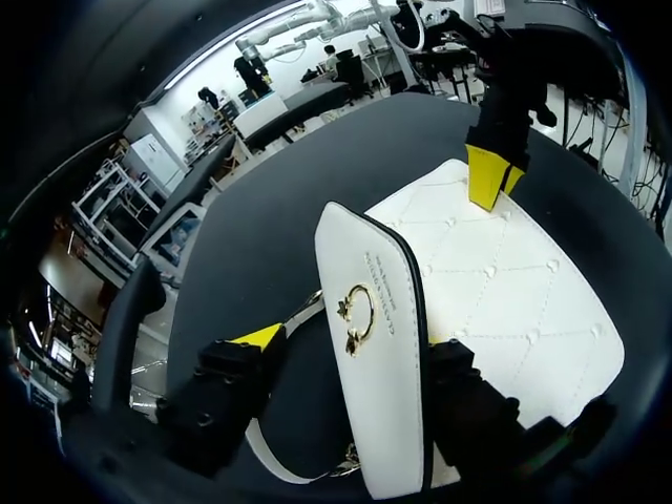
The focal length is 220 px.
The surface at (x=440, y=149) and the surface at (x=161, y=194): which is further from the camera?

surface at (x=161, y=194)

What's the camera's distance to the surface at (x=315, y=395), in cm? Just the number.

15.2

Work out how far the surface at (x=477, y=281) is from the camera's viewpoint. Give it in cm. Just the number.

10.2

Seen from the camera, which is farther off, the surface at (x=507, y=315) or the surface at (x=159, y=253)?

surface at (x=159, y=253)

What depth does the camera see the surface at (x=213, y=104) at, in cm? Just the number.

351.8

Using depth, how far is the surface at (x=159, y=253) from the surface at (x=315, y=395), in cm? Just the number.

174.4

